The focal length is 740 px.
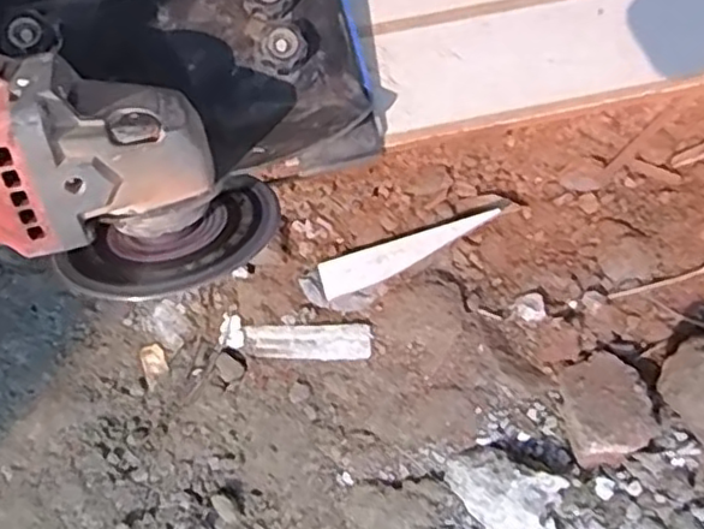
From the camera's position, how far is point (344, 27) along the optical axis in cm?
35.8

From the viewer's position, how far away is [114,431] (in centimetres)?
43.4

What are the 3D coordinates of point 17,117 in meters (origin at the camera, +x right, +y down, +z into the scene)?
(-0.113, -0.050, 0.251)

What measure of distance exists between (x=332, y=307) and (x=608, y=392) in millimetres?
164

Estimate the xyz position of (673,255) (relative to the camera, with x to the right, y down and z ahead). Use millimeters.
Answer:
(194, -5, 450)

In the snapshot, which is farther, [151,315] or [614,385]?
[151,315]

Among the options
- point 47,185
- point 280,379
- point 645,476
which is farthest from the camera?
point 280,379

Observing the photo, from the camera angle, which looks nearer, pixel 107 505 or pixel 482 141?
pixel 107 505

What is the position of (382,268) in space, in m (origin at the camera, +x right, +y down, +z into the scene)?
(0.018, 0.003, 0.446)

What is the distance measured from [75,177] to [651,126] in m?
0.360

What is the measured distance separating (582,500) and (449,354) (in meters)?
0.104

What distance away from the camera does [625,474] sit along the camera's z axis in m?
0.401

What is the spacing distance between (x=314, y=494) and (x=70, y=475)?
0.456 feet

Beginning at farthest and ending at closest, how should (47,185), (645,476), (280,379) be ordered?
1. (280,379)
2. (645,476)
3. (47,185)

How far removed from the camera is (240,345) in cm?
45.0

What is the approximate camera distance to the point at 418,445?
41.3 centimetres

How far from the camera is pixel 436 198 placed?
46.1 cm

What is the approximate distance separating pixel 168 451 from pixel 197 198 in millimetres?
198

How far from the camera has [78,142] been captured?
0.867 feet

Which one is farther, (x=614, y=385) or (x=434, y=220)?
(x=434, y=220)

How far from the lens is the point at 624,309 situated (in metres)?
0.444

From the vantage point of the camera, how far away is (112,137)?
0.269 m

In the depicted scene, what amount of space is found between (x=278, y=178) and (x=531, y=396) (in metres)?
0.189
